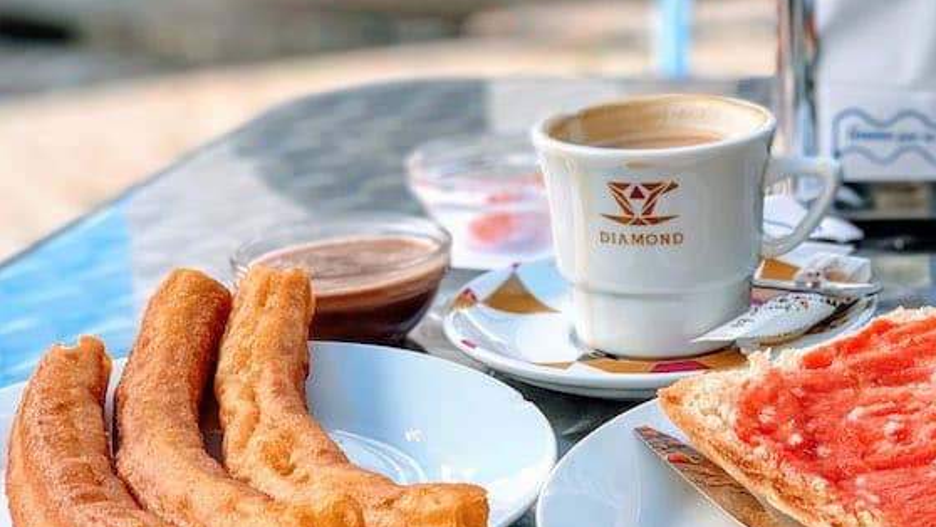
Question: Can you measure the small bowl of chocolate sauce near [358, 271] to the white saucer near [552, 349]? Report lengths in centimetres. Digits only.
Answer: 8.5

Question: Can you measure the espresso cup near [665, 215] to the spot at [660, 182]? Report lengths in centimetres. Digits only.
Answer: 1.4

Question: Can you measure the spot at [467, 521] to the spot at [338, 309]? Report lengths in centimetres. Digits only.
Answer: 22.5

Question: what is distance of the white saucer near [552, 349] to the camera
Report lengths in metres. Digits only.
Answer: 0.945

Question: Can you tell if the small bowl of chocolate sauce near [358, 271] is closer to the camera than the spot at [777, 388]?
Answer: no

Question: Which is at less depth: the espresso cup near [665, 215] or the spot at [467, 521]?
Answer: spot at [467, 521]

